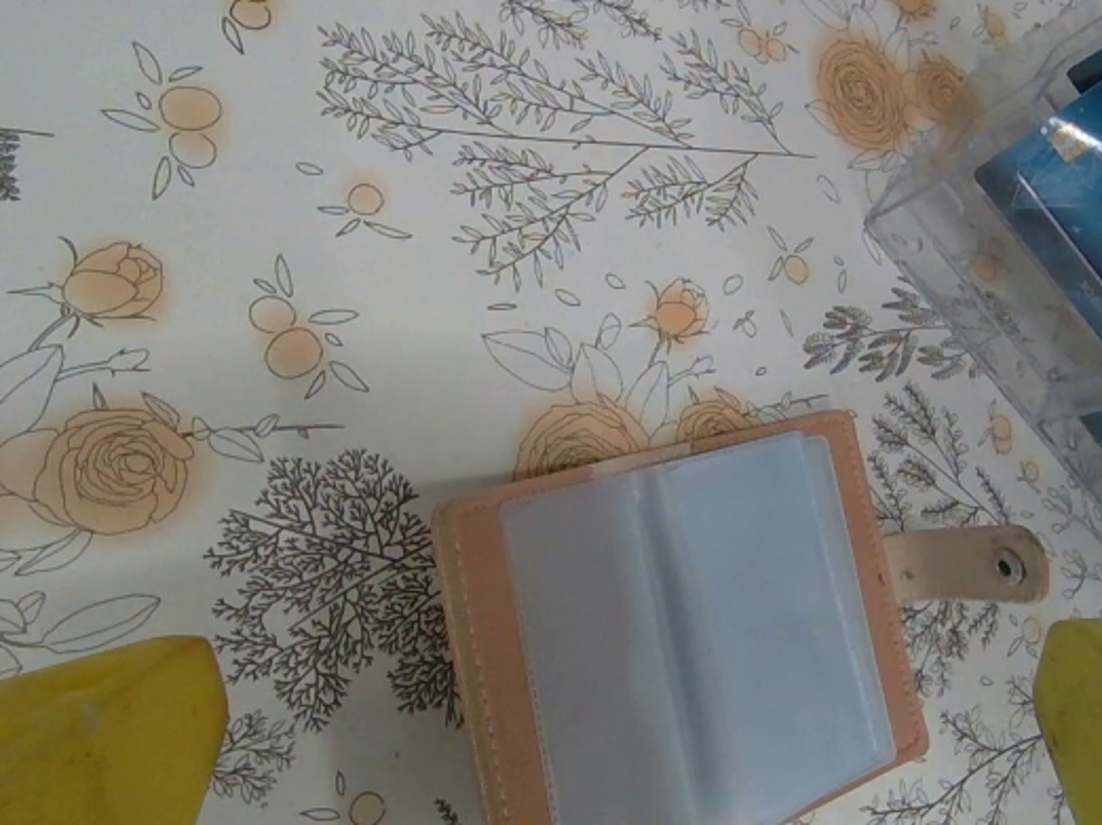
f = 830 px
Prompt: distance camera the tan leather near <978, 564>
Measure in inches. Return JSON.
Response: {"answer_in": 9.0}

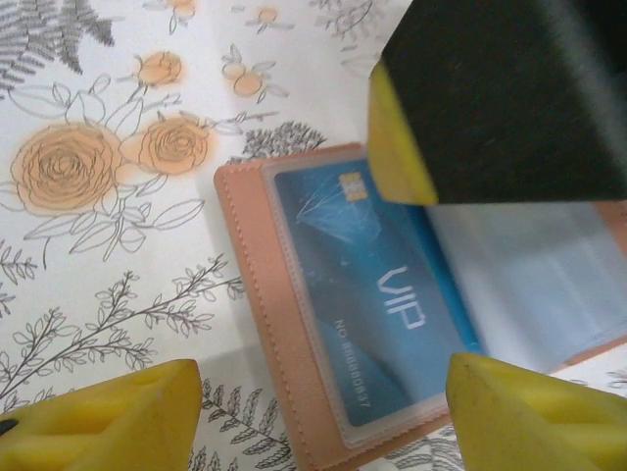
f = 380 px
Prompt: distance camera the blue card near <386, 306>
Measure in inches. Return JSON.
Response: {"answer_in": 5.2}

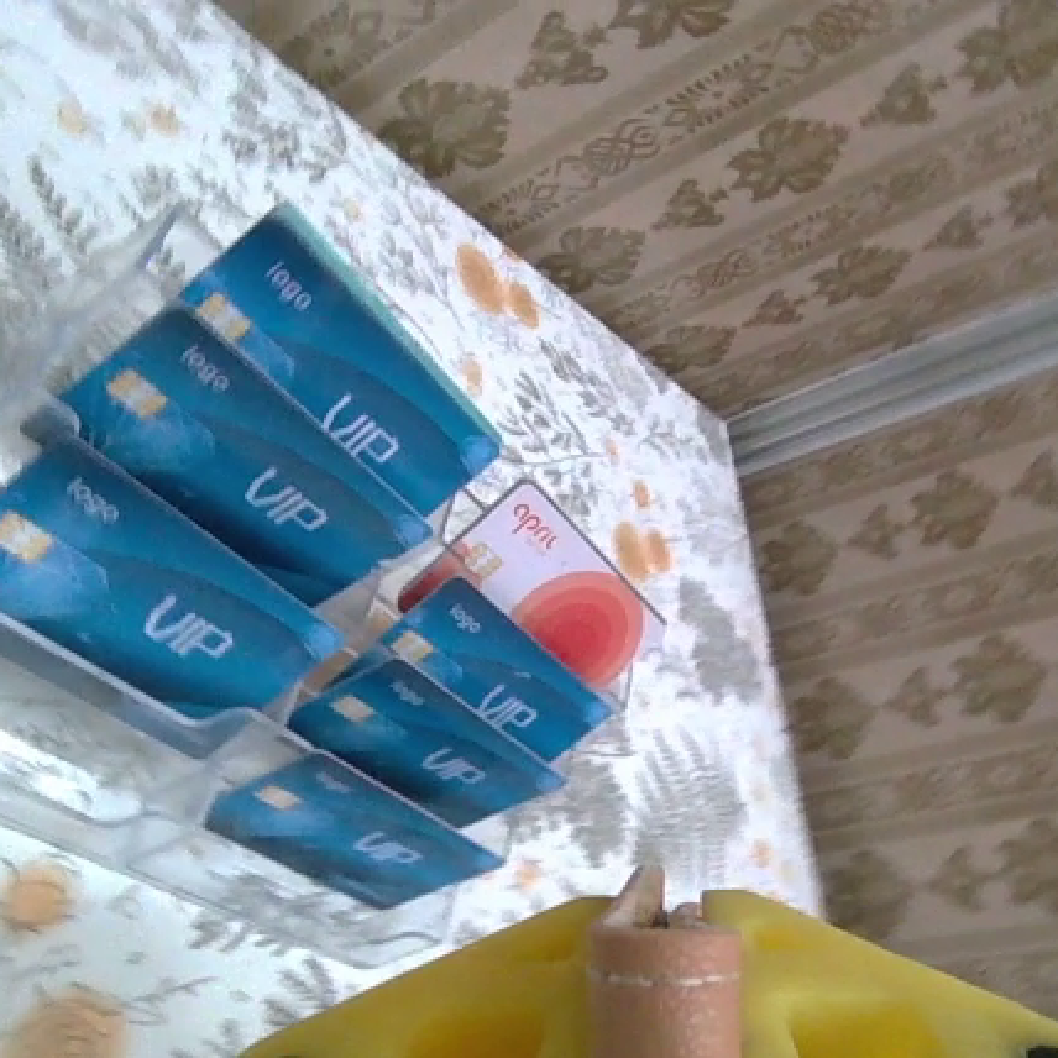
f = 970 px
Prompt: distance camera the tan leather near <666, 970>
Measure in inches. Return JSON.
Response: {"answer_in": 2.4}

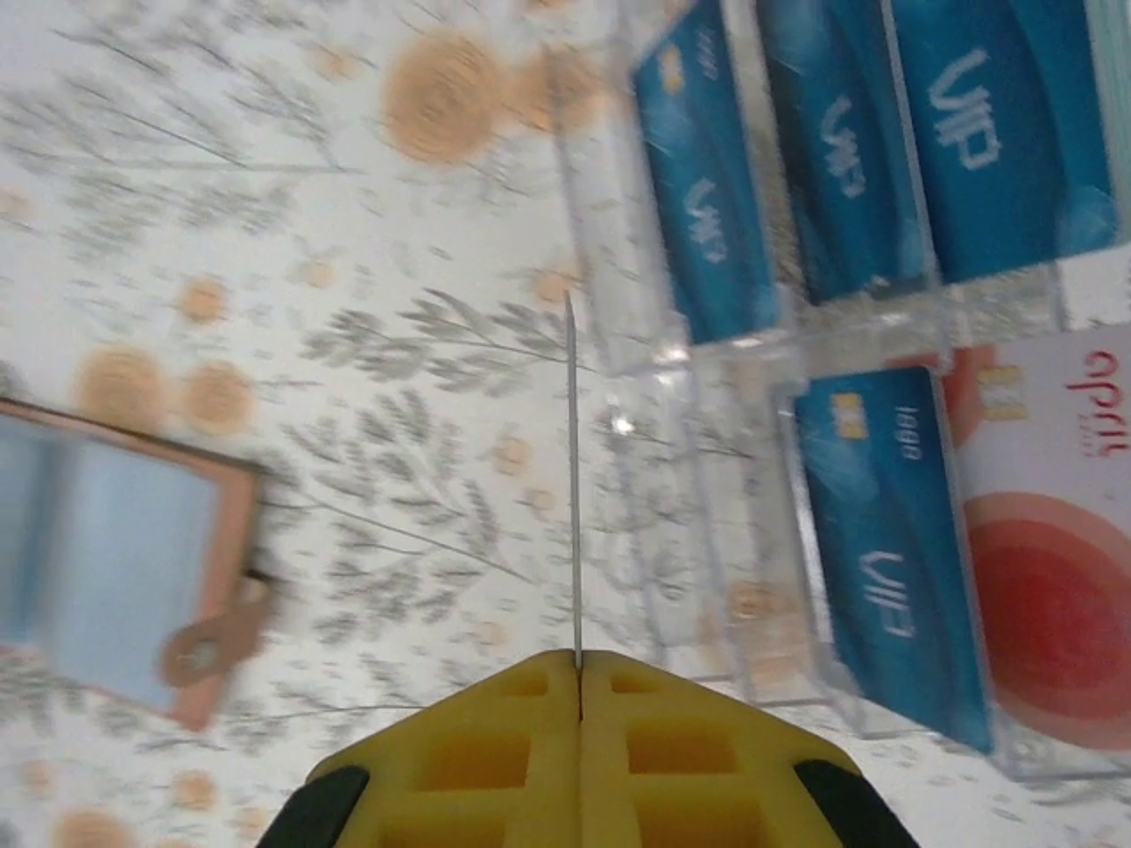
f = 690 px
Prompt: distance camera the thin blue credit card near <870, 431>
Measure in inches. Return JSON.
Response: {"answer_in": 6.5}

